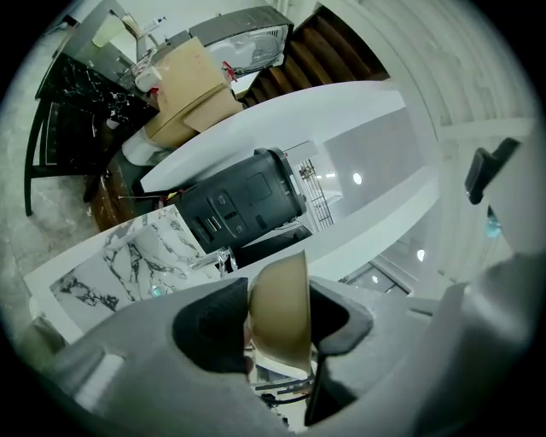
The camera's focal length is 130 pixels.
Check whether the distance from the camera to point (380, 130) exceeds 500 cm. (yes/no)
no

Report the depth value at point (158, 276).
35.0 cm

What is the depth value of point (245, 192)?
79.9 cm

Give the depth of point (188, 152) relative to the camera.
62.0 cm

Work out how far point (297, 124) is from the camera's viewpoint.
94.4 cm

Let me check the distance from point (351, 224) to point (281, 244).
62.8 cm

